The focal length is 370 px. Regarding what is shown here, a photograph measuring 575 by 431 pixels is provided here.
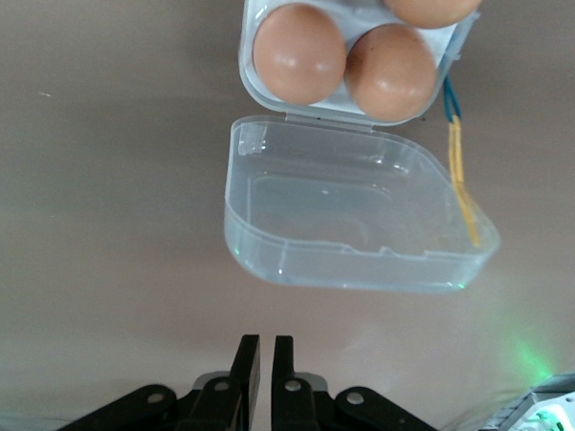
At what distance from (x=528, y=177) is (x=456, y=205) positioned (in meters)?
0.150

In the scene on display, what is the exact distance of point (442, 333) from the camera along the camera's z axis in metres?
0.423

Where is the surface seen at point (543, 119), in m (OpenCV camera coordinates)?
(0.173, -0.064, 0.246)

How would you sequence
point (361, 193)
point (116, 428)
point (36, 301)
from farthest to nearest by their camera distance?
point (36, 301)
point (361, 193)
point (116, 428)

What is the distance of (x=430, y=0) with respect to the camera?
0.471 ft

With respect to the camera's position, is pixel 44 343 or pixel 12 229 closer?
pixel 12 229

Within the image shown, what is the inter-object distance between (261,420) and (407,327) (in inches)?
11.05

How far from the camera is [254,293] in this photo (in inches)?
13.66

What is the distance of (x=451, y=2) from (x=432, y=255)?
0.098 meters

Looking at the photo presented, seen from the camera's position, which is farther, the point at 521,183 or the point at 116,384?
the point at 116,384

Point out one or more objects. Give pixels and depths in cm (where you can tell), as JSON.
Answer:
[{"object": "blue-and-yellow cord", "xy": [456, 166]}, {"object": "clear lid", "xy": [355, 219]}, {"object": "tray", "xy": [259, 95], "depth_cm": 18.2}]

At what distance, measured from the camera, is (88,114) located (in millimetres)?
222

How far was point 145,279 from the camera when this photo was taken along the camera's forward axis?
321mm

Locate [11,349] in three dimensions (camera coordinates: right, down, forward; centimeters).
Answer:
(-28.0, 13.6, 37.5)

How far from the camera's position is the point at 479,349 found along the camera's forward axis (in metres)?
0.458

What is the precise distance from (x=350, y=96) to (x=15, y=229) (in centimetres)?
26.0

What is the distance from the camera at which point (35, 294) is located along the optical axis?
0.322 meters

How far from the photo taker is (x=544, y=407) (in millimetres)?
559
